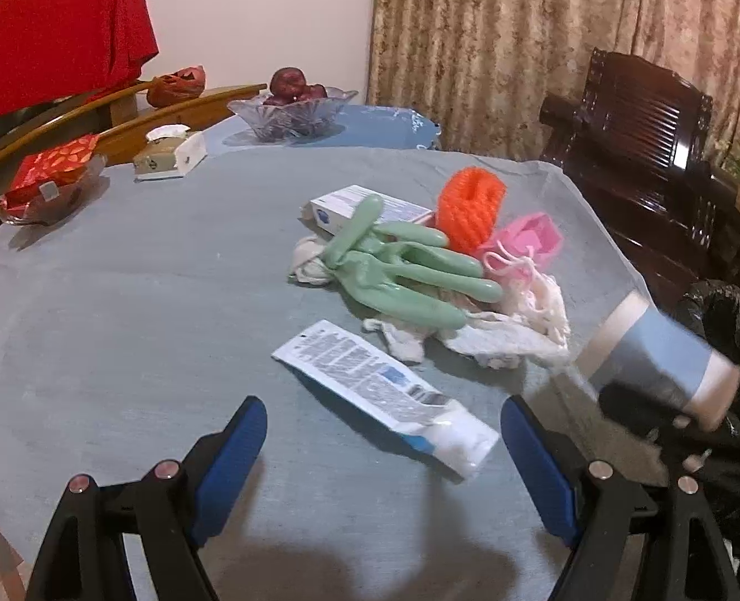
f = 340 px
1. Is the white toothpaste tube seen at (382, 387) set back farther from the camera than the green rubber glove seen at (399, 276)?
Nope
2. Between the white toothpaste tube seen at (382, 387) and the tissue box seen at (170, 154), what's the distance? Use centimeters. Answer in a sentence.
A straight line from the white toothpaste tube seen at (382, 387) to the tissue box seen at (170, 154) would be 52.4 centimetres long.
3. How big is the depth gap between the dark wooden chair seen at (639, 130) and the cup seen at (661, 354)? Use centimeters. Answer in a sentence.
Subtracting the depth of the cup seen at (661, 354) from that of the dark wooden chair seen at (639, 130) gives 104.5 centimetres.
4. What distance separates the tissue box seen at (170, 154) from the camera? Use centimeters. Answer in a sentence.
The z-distance from the camera to the tissue box seen at (170, 154) is 45.8 centimetres.
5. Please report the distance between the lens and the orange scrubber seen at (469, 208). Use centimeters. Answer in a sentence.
The orange scrubber seen at (469, 208) sits 21.9 centimetres from the camera.
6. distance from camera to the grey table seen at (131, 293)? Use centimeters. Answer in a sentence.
The distance from the camera to the grey table seen at (131, 293) is 25.5 centimetres.
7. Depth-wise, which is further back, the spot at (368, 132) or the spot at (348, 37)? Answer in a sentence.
Of the spot at (368, 132) and the spot at (348, 37), the one sitting further away is the spot at (348, 37).
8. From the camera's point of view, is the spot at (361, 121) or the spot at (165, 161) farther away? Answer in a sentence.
Comparing the spot at (361, 121) and the spot at (165, 161), the more distant object is the spot at (361, 121).
